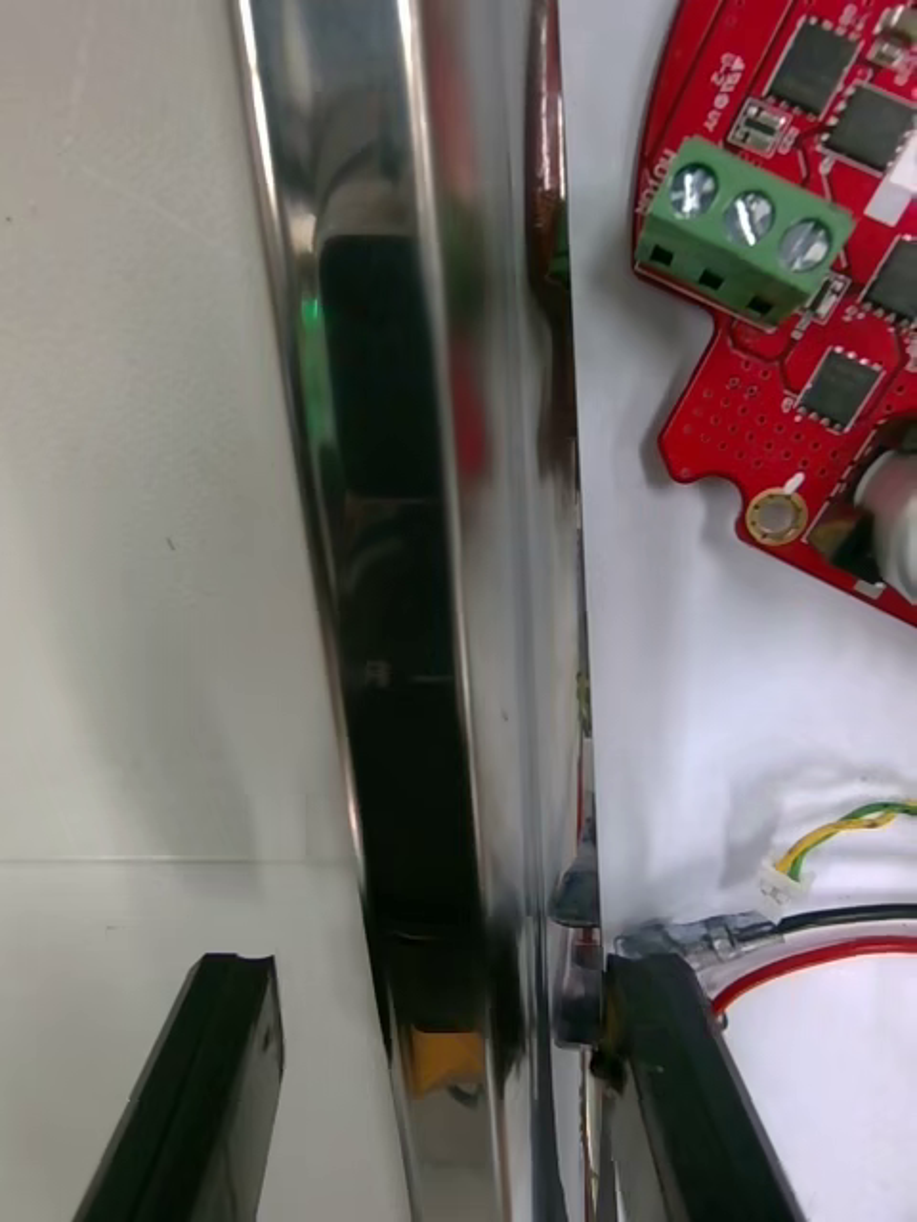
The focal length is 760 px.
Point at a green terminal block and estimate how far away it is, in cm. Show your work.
Pixel: (721, 226)
Opposite edges: (655, 195), (825, 278)
Size in the image = sqrt((825 - 655)^2 + (278 - 195)^2) = 189 px
Actual size ≈ 1.5 cm
Depth = focal length * actual size / size in the image = 760 * 1.5 / 189 = 6.0 cm
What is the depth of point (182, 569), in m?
0.10
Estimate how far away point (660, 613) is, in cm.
9.0
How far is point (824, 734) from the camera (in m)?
0.09
